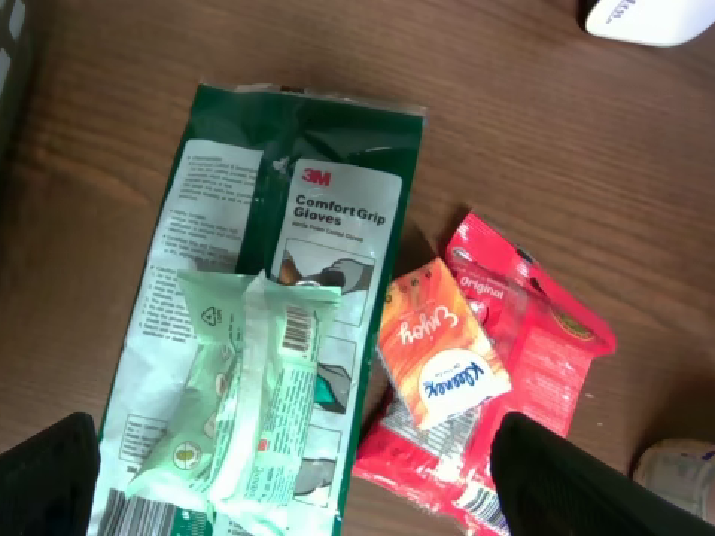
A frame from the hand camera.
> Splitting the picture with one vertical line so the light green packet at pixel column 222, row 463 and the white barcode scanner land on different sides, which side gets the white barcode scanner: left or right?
right
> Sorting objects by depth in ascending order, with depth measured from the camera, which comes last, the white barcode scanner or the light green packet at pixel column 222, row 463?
the white barcode scanner
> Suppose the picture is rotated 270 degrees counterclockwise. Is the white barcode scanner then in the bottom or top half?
bottom
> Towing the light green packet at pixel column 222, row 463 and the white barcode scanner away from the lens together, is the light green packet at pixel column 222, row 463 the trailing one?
yes
